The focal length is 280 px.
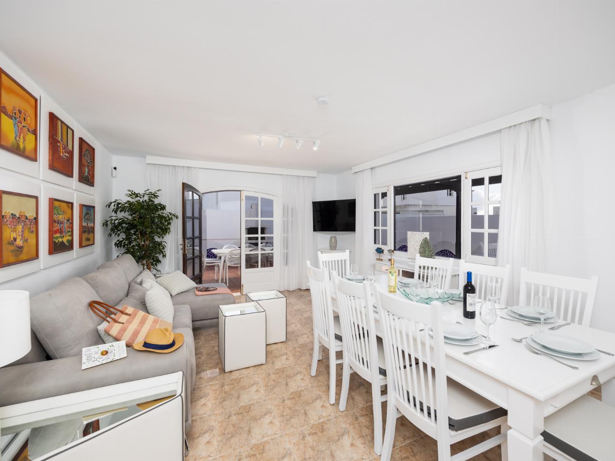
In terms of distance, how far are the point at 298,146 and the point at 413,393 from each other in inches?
123

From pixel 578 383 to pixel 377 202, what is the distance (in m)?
4.30

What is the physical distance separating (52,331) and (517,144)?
4.09m

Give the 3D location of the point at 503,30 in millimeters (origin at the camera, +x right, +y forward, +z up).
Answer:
(1167, 1672, 1191)

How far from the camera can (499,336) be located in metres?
1.58

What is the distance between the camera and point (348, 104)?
272 centimetres

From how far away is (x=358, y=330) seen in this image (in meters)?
1.95

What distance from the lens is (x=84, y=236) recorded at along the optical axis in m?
3.36

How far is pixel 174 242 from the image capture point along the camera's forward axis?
4.98m

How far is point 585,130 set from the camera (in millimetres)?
2505

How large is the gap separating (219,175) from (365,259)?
10.5 ft

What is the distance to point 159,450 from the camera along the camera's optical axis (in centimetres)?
104

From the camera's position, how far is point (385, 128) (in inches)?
134

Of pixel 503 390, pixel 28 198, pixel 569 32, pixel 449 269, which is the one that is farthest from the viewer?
pixel 449 269

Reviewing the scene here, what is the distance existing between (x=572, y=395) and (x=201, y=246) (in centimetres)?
510

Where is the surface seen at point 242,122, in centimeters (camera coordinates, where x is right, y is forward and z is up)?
(-73, 322, 121)

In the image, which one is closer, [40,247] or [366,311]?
[366,311]

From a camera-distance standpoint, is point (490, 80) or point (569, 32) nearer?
point (569, 32)

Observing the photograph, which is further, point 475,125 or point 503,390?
point 475,125

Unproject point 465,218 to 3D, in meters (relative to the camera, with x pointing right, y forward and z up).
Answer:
(2.03, 3.63, 0.15)

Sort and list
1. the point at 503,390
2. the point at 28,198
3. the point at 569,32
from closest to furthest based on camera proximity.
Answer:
the point at 503,390 → the point at 569,32 → the point at 28,198

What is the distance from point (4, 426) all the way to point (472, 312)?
7.79ft

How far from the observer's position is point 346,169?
5951mm
